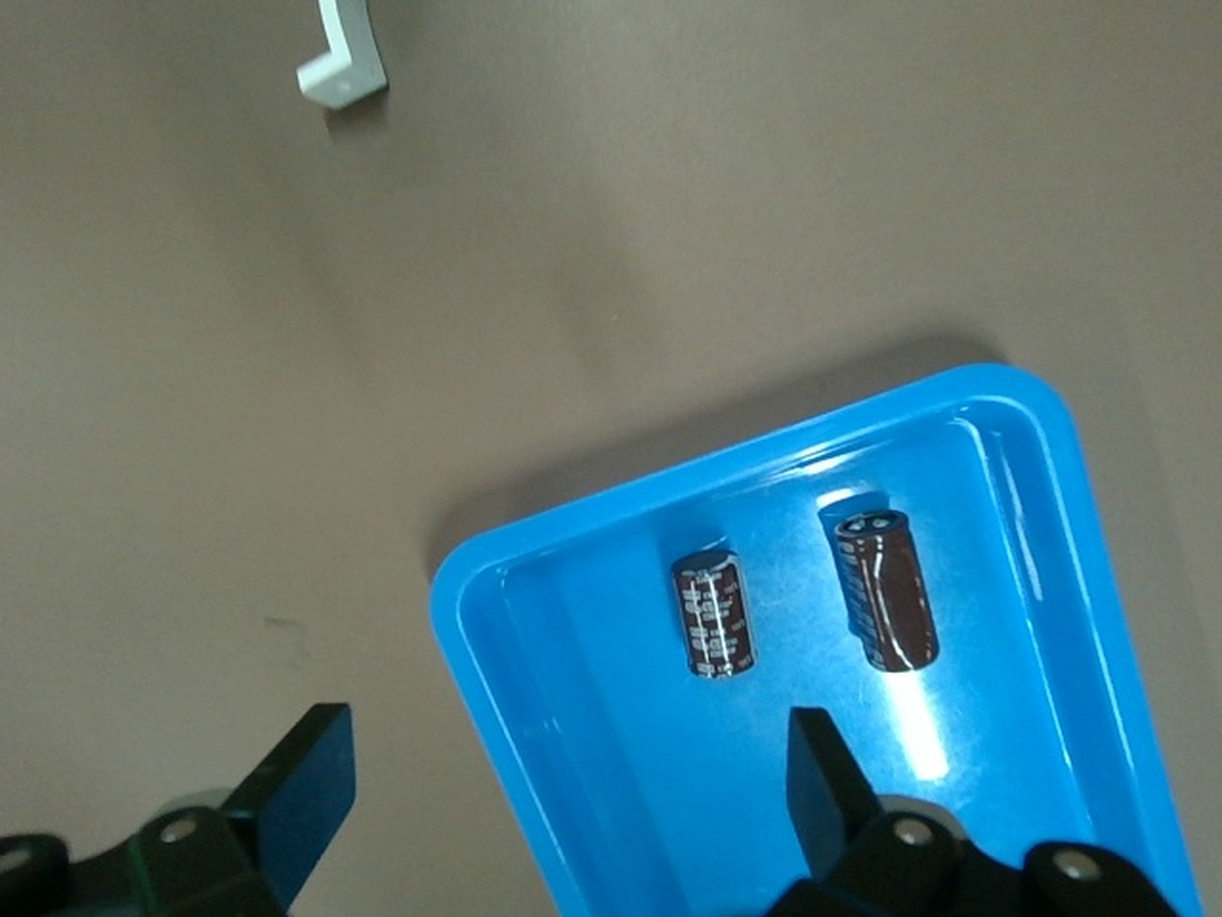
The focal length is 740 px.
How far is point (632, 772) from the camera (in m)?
0.348
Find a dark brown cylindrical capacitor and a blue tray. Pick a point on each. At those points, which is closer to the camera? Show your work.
Dark brown cylindrical capacitor: pixel (884, 583), depth ≈ 29.3 cm
Blue tray: pixel (642, 768), depth ≈ 34.8 cm
Compare the depths: 29.3 < 34.8
Answer: dark brown cylindrical capacitor
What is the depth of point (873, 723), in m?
0.335
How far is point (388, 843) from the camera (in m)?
0.369
